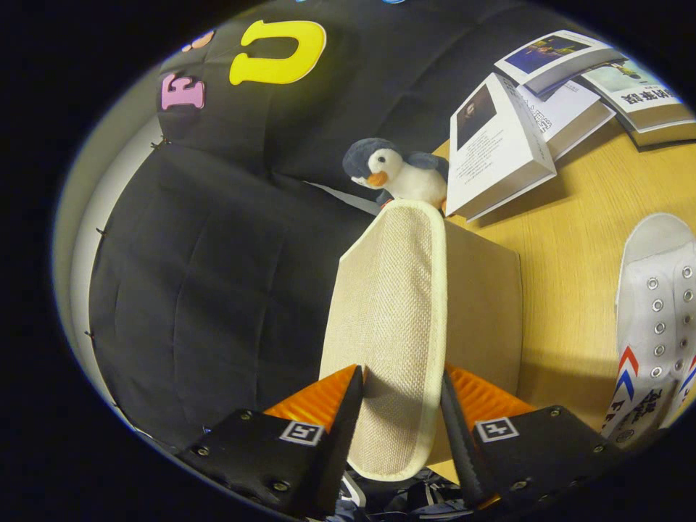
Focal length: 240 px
### which one closer to camera, the worktop at column 581, row 238 or pixel column 238, row 359?
worktop at column 581, row 238

### What distance is the storage box at column 483, row 312 from the camera at, in centimeters?
17.4

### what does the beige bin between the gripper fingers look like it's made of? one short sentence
It seems to be made of woven, burlap-like fabric.

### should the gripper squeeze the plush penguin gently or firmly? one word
Gently

### Estimate the true distance between the storage box at column 483, row 312 and pixel column 200, row 228. Report lengths in centimeters.
107.5

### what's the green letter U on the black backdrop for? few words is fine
The U is yellow, likely decoration

